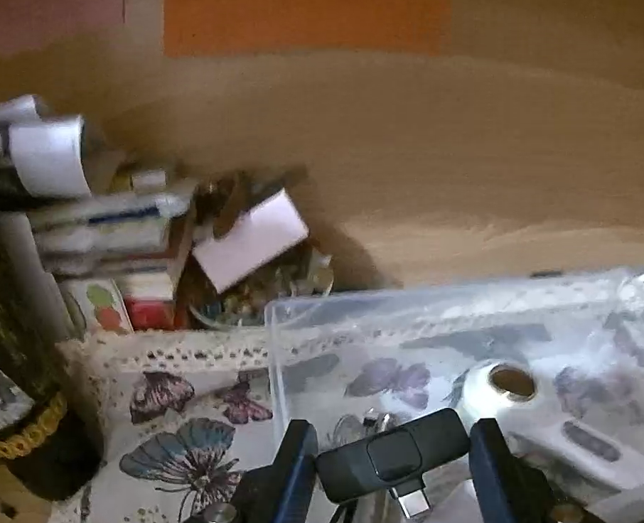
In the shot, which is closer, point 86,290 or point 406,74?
point 86,290

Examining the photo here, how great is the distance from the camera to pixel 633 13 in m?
0.28

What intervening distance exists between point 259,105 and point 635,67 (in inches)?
13.65

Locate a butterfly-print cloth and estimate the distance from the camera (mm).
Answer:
(183, 467), 219 mm

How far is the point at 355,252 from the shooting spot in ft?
1.25

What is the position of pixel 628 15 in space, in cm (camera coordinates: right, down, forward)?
(26.4, -24.4, 28.3)

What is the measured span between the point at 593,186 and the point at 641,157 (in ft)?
0.24

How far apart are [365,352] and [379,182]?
5.49 inches

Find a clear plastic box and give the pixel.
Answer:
(323, 315)

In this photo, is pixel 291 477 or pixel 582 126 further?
pixel 582 126

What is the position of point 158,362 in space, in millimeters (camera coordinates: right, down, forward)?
(-107, 61, 262)

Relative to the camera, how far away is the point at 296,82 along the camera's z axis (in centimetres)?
30.4

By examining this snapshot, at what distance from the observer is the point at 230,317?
0.28 m

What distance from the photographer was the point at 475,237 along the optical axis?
39.3cm

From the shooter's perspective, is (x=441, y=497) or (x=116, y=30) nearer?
(x=441, y=497)

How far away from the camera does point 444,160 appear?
351 mm

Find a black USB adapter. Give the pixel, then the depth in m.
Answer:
[390, 463], 0.111 m

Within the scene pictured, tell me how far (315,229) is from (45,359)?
0.771 ft

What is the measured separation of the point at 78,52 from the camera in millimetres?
260

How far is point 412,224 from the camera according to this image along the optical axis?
378 mm
